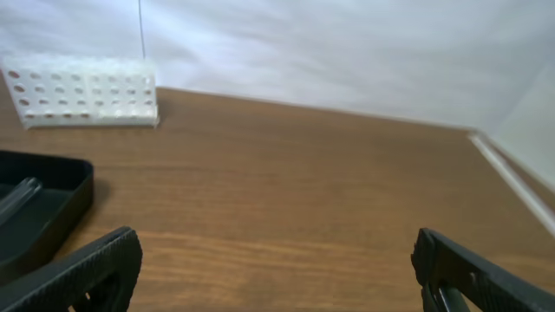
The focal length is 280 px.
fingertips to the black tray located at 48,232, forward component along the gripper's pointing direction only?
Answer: 8.1 cm.
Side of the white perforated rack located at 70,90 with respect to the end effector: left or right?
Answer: Left.
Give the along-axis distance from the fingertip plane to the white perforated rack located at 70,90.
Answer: 29.0 cm.
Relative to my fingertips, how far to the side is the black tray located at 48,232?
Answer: Left 19.6 cm.
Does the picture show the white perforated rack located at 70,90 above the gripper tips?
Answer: Yes.
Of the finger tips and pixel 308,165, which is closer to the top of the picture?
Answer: Pixel 308,165.
